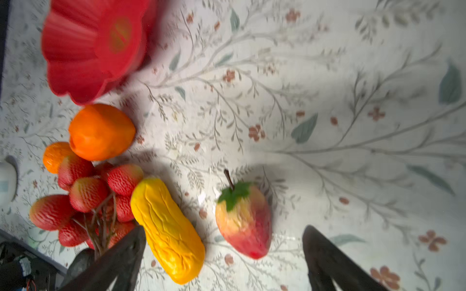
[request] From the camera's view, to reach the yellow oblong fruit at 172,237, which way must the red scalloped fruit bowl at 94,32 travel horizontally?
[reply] right
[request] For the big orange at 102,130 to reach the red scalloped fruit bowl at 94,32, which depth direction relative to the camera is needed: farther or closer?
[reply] farther
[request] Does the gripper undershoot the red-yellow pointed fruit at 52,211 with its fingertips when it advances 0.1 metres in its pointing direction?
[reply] no
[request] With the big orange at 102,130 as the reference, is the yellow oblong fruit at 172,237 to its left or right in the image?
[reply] right
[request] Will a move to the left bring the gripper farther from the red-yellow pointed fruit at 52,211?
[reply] no
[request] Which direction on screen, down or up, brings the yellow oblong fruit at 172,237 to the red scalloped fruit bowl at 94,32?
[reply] up
